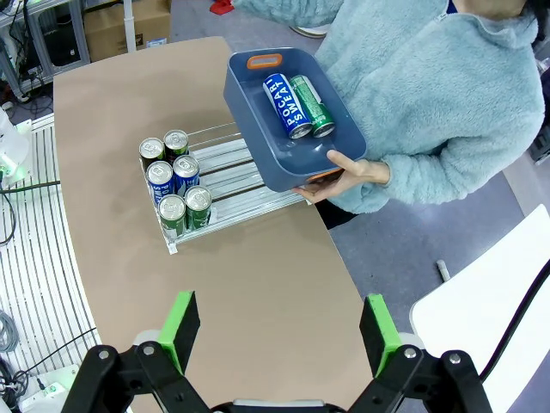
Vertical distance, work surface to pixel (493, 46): 0.533 metres
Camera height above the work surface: 0.679 metres
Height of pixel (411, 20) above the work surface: 0.455 metres
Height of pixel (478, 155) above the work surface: 0.366 metres
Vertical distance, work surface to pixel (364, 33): 0.369 metres
